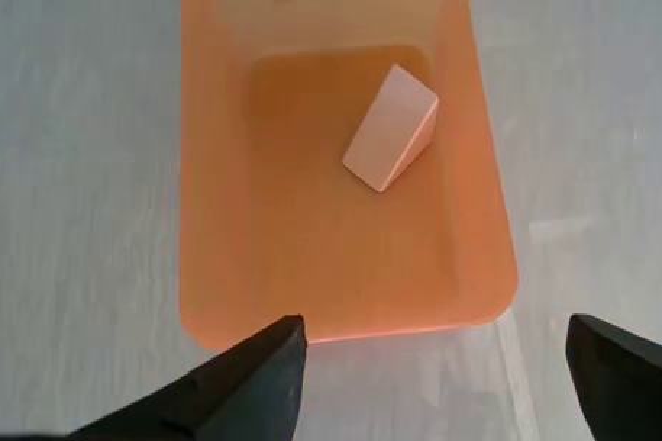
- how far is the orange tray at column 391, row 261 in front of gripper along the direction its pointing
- In the pointing direction, the distance still to close between the jaws and the orange tray at column 391, row 261 is 13.5 centimeters.
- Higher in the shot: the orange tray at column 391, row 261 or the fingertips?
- In the shot, the orange tray at column 391, row 261 appears higher than the fingertips.
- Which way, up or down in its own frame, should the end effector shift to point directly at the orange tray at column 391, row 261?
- In the gripper's frame, pointing straight at the orange tray at column 391, row 261 requires the gripper to move down.
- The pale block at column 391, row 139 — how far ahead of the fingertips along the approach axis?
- Moving straight along its axis, the tool tip reaches the level of the pale block at column 391, row 139 after 14.8 centimeters.
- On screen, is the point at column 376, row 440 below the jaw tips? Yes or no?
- Yes.
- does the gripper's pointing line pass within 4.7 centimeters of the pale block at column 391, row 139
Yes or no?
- yes
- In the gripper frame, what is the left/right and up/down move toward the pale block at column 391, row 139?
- The alignment correction needed for the pale block at column 391, row 139 in gripper coordinates is 0.9 centimeters to the left and 3.0 centimeters up.
